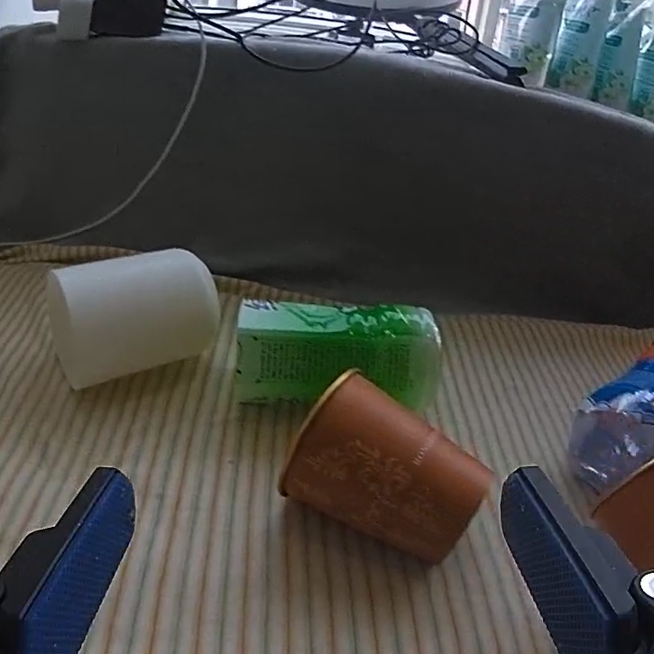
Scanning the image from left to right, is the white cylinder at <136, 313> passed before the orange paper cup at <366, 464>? yes
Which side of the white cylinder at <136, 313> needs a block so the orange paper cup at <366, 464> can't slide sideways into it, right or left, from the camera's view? right
